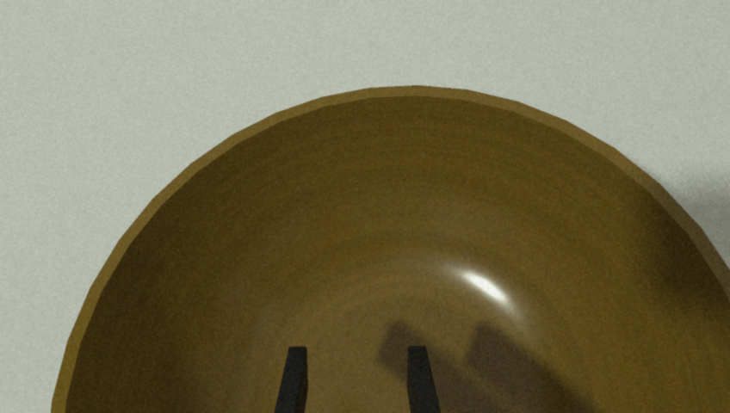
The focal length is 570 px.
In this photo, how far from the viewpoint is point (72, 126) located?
199mm

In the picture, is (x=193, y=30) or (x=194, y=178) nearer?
(x=194, y=178)

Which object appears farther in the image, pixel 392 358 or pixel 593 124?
pixel 593 124

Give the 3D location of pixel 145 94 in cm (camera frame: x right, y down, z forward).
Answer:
(-7.8, -4.0, 20.2)

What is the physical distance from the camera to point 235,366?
0.144 metres

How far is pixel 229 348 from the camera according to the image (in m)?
0.144

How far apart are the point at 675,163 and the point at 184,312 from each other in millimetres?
141

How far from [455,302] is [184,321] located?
6.9 cm

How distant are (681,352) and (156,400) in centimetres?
11.2

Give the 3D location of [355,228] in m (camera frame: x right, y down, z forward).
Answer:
(-0.003, 0.006, 0.154)

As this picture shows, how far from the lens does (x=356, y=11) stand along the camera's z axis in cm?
20.7

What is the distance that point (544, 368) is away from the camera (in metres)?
0.140

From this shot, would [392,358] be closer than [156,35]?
Yes

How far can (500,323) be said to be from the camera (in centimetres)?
14.6

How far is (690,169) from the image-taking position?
0.164 metres

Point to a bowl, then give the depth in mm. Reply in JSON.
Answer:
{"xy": [402, 261], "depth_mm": 156}

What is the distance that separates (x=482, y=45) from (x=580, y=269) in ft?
0.300

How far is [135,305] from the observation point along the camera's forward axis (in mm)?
128
